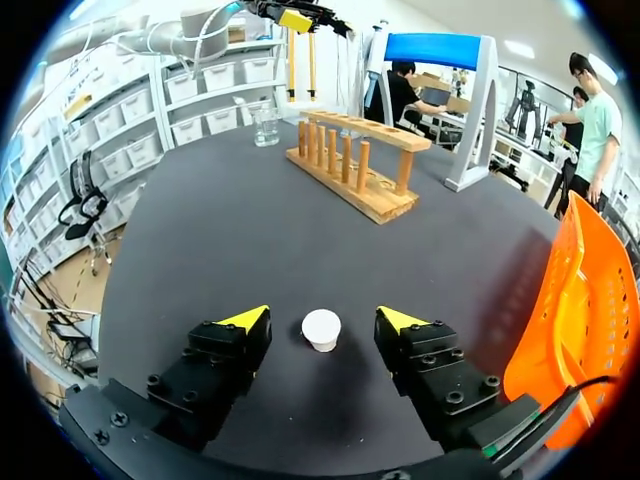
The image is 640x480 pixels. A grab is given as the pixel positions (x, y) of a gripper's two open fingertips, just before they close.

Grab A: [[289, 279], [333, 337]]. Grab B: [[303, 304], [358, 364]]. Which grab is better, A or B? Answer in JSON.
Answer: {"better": "B", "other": "finger_hits_object"}

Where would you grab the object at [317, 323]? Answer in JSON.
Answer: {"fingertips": [[288, 339], [357, 334]]}

